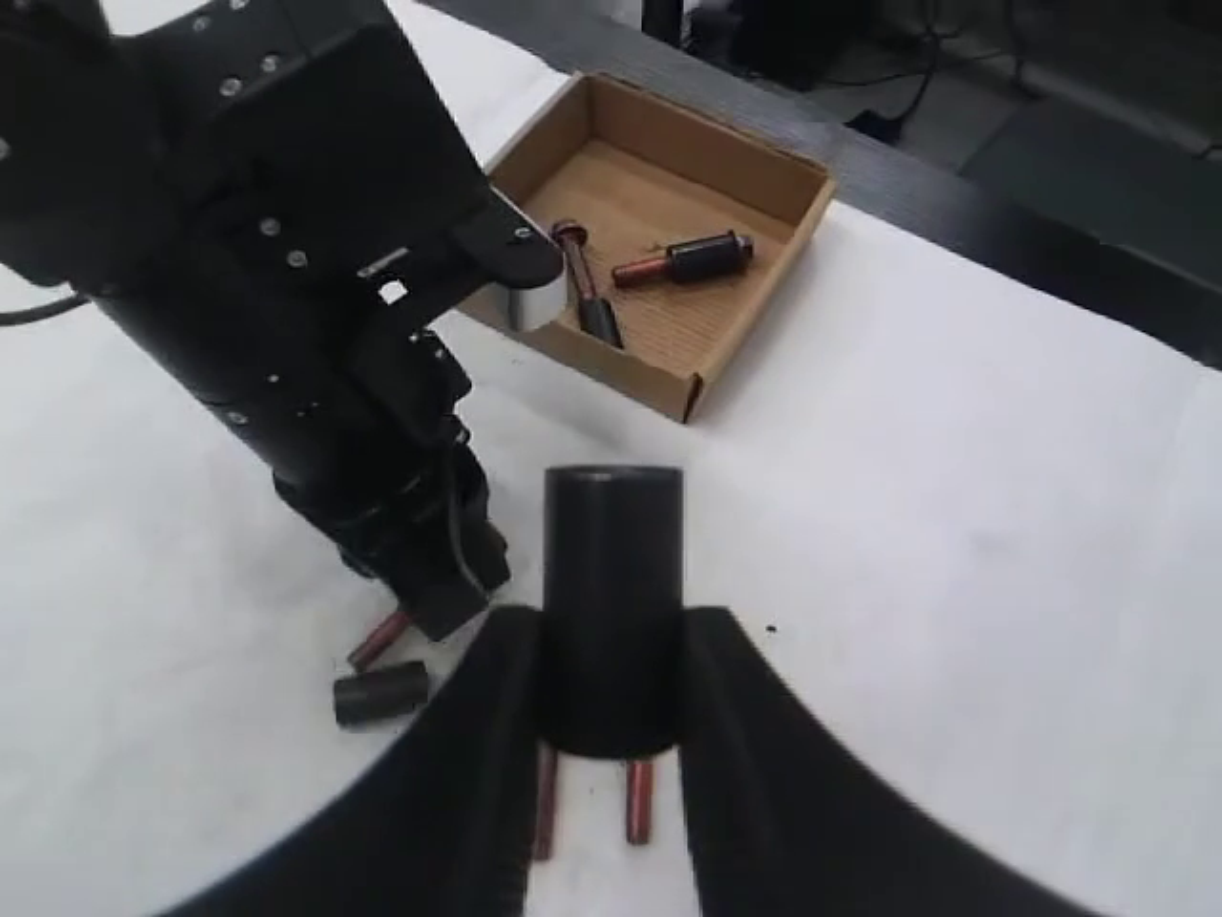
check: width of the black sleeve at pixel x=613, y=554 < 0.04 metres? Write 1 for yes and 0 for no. 1
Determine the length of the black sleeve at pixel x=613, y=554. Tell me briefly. Looks like 0.035 metres.
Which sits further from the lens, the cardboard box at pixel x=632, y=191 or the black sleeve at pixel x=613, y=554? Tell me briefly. Looks like the cardboard box.
